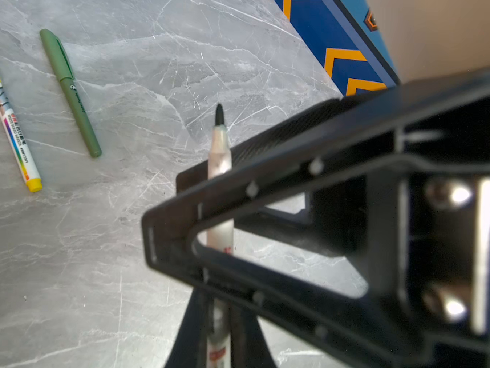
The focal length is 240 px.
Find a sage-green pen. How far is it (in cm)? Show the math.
Position in the image: (55, 51)
Endpoints: (46, 29), (98, 156)
Span in the image = sqrt((98 - 46)^2 + (156 - 29)^2) = 137 px
Actual span: about 13.9 cm
Distance from the camera = focal length * actual span / span in the image = 240 * 13.9 / 137 = 24.4 cm
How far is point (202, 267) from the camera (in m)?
0.07
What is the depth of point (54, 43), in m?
0.25
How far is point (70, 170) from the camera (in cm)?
22.3
